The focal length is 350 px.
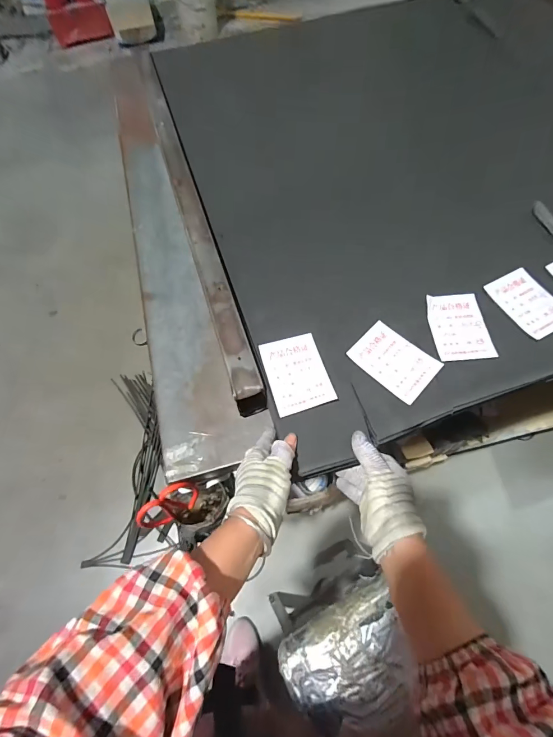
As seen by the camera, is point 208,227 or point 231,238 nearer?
point 208,227

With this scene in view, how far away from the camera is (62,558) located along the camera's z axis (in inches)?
46.96

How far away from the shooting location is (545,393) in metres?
1.138

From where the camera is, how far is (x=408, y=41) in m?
0.660

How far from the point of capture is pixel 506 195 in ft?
2.078

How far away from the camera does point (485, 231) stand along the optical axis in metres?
0.668

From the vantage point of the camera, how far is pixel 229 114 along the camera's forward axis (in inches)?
27.32

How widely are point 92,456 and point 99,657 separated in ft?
3.797

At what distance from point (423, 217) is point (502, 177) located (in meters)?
0.148

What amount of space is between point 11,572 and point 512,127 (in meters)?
1.686

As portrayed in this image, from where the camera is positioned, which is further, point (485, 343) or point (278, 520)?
point (485, 343)

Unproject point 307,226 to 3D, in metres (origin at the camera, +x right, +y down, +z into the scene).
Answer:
(0.070, -0.326, 0.806)

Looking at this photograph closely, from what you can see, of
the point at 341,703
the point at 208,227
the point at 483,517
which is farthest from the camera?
the point at 483,517

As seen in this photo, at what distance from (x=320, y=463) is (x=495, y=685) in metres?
0.228

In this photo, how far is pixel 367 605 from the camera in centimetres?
40.5

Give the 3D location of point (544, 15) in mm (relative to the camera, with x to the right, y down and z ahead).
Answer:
(646, -850, 846)

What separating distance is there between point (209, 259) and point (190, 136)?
32.4 cm

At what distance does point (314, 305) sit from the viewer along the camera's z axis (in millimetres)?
824

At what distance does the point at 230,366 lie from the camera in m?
0.453

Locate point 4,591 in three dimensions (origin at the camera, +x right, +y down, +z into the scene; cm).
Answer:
(-82.9, 68.0, 107.2)

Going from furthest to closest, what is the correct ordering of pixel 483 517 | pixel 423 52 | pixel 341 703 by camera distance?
1. pixel 483 517
2. pixel 423 52
3. pixel 341 703

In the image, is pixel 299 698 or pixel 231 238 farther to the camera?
pixel 231 238

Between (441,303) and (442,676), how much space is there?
0.417 metres
